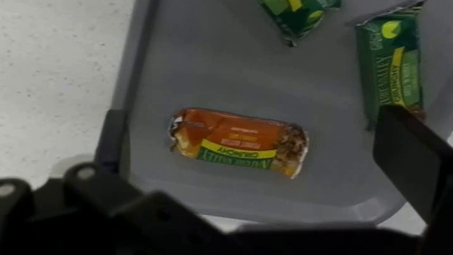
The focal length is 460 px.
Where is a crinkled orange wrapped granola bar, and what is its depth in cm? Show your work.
Position in the image: (237, 140)
Edge pixels: (170, 126), (306, 154)
Apparent span = sqrt((306 - 170)^2 + (154 - 126)^2) = 139 px
Actual span ≈ 12.4 cm
Depth = focal length * actual span / apparent span = 460 * 12.4 / 139 = 41.0 cm
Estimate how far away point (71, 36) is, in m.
0.366
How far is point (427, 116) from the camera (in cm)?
42.0
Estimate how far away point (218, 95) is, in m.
0.397
